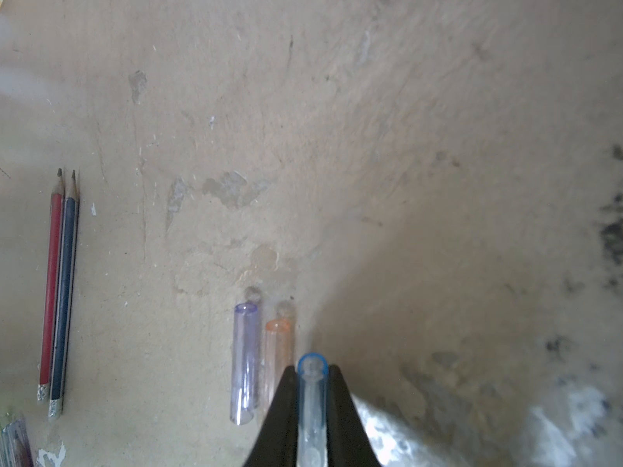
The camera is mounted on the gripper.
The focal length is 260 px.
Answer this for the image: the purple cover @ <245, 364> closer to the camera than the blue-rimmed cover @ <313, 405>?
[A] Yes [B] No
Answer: B
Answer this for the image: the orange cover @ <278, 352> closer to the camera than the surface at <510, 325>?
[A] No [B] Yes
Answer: A
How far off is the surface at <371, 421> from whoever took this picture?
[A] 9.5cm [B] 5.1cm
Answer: A
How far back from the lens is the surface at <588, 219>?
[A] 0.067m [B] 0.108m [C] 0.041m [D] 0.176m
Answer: A
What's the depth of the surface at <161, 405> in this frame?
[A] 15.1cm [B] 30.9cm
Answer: A
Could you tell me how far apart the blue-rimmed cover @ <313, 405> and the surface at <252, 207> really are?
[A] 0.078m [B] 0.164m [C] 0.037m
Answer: A
